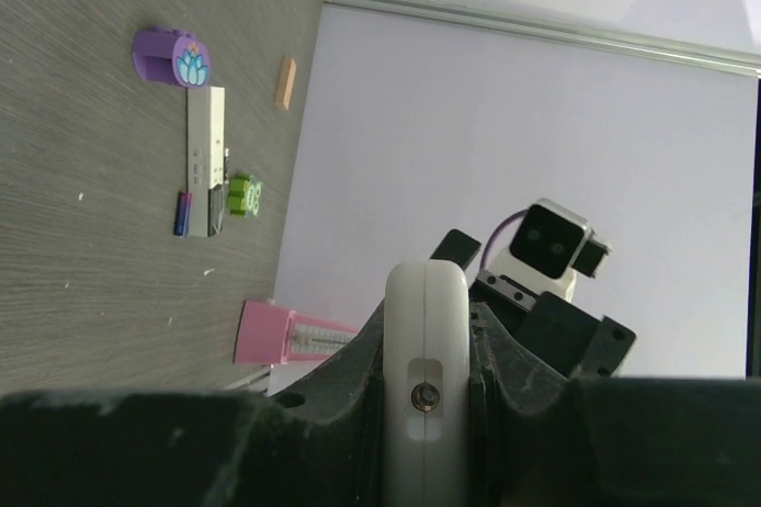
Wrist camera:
closer: the purple toy or the blue-purple battery: purple toy
the purple toy measured width (m): 0.042
camera range to the wider white remote (m): 0.089
the long narrow white remote control z distance from camera (m): 0.463
the purple toy size along longest axis (m): 0.061
